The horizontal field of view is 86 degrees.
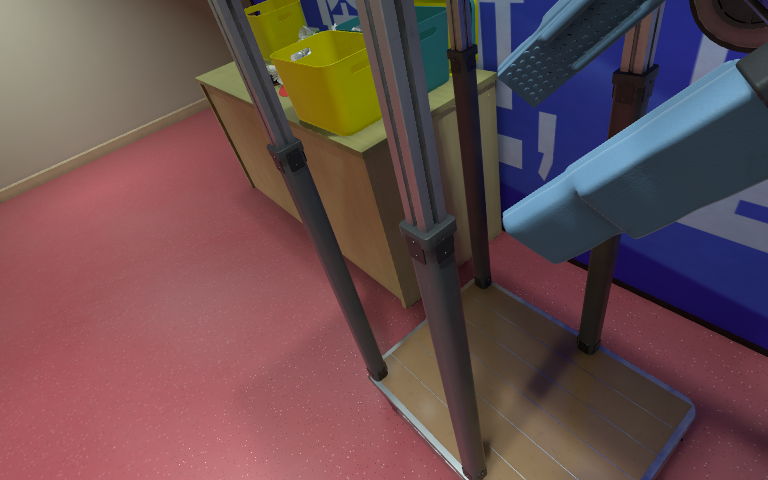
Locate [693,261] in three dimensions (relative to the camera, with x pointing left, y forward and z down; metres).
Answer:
(-0.955, 1.276, 0.066)

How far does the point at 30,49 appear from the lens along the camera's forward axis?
10.794ft

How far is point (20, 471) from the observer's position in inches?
60.46

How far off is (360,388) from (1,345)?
1.970 metres

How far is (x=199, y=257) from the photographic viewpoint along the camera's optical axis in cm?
231.2

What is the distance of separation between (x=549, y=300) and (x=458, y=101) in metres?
0.903

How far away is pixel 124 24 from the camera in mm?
3590

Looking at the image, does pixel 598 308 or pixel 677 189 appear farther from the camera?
pixel 598 308

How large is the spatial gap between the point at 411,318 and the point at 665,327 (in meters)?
0.887

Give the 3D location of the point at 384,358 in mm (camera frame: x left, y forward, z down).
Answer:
(-2, 1394, 399)

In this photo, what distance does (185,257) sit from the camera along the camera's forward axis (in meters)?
2.342

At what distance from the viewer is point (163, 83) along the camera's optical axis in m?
3.948

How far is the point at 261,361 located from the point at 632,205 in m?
1.728

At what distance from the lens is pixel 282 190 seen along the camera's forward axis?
2.263 meters

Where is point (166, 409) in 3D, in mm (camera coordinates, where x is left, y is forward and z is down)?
(841, 1600, 656)

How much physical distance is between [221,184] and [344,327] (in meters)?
1.729

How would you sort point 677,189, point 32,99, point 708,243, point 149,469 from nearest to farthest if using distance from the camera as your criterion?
point 677,189
point 708,243
point 149,469
point 32,99

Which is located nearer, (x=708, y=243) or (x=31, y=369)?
(x=708, y=243)

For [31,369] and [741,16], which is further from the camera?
[31,369]

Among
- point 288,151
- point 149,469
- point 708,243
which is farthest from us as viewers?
point 149,469

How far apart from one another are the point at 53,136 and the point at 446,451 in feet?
13.746

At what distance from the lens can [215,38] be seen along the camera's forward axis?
406.7 centimetres

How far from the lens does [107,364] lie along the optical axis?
1.849 meters
